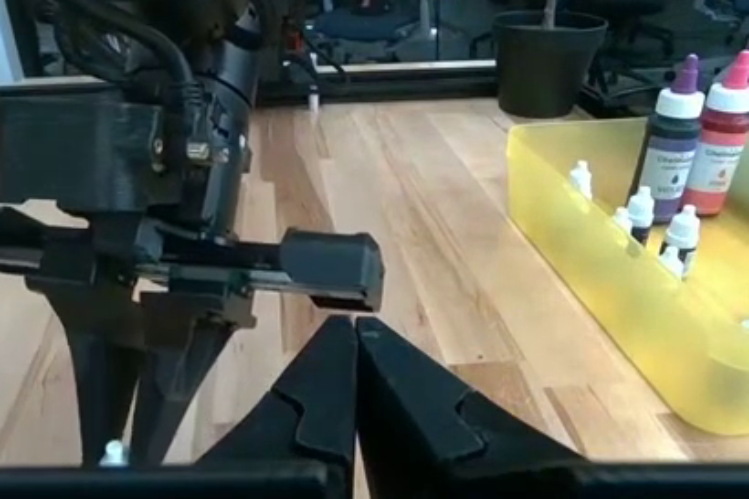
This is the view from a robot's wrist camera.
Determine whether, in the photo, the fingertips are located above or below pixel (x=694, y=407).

The fingertips appear above pixel (x=694, y=407) in the photo.

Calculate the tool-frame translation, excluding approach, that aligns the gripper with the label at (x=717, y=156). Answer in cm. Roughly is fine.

Aligning the claw with the label at (x=717, y=156) in the gripper's frame takes 29 centimeters to the right and 4 centimeters down.

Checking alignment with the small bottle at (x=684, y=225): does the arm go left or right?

The small bottle at (x=684, y=225)? right.

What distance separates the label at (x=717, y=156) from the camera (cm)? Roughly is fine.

Maybe 43 centimeters.

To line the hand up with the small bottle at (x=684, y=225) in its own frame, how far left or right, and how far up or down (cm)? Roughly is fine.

It's 23 centimeters to the right and 7 centimeters down.

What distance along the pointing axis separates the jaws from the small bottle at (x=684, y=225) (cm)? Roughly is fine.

Still 25 centimeters.

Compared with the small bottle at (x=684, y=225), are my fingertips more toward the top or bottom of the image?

The fingertips are nearer the bottom of the image than the small bottle at (x=684, y=225).

